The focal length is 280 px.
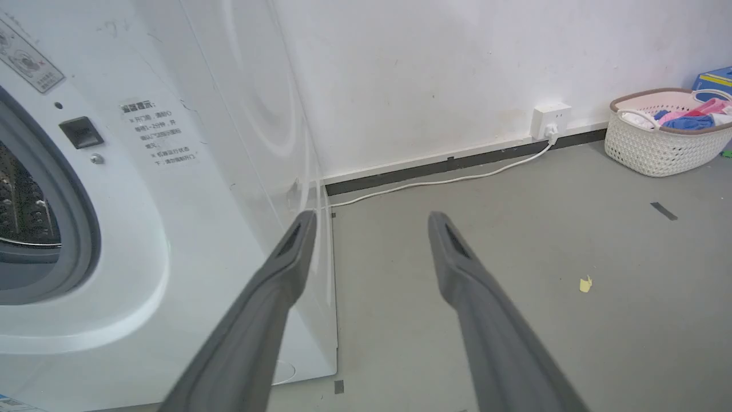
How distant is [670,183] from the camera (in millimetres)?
697

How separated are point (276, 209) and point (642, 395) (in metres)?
0.601

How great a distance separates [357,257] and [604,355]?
0.498 meters

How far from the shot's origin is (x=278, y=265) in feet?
0.269

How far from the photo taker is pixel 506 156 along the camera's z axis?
0.859 meters

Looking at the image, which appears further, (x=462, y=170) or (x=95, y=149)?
(x=462, y=170)

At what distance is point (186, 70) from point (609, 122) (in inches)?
41.01

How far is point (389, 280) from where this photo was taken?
0.626 meters

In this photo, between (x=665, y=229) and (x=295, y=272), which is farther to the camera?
(x=665, y=229)

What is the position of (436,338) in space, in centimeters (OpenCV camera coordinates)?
(13.4, 25.1, 51.5)

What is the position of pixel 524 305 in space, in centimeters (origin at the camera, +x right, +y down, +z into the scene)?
(31.1, 19.8, 53.4)

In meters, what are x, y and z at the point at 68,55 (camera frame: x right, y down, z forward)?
(-0.174, -0.087, 0.155)

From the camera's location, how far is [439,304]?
561mm

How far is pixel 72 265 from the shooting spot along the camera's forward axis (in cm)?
27.5

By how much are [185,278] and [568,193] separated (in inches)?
33.75

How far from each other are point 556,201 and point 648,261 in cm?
22.6

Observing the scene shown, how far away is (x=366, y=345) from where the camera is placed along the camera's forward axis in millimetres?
524

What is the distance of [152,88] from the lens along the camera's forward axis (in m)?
0.172

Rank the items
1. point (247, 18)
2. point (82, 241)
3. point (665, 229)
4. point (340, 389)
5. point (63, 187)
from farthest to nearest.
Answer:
point (665, 229) > point (340, 389) > point (247, 18) > point (82, 241) > point (63, 187)

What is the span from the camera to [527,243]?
0.638 meters

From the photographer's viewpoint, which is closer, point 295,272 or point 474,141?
point 295,272

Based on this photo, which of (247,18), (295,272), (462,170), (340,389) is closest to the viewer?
(295,272)

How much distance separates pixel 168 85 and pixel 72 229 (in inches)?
7.62
